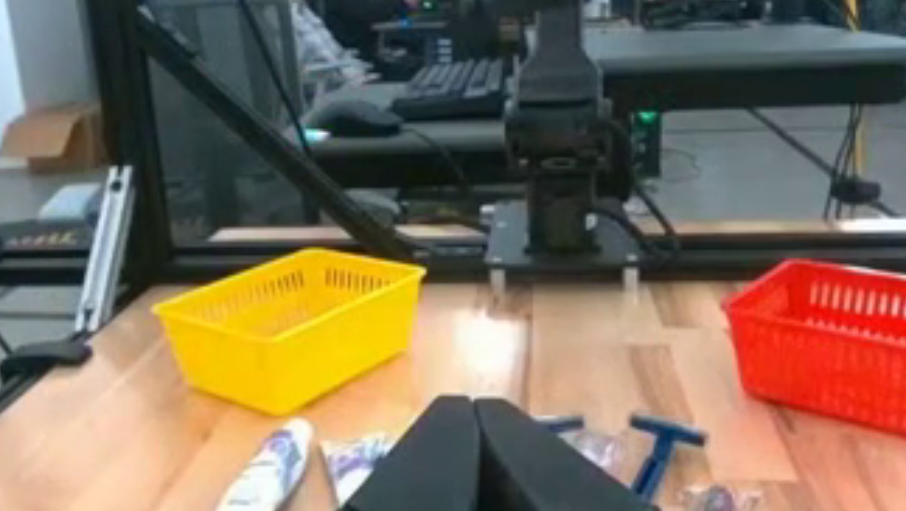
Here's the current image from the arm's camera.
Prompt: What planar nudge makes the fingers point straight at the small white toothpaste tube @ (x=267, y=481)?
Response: Correction is 7.7 cm left and 19.3 cm down.

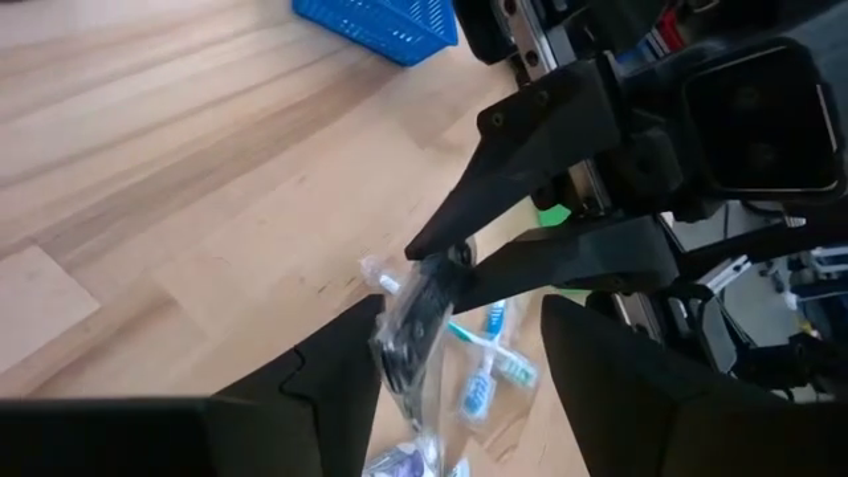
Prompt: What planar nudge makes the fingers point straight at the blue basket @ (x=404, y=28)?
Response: Correction is 3.2 cm left and 10.5 cm up.

